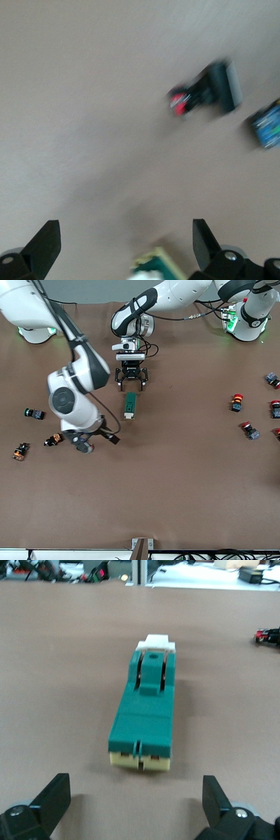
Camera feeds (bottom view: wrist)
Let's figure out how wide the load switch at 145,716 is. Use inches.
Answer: 1.7 inches
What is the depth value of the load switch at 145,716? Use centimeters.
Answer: 17.1 centimeters
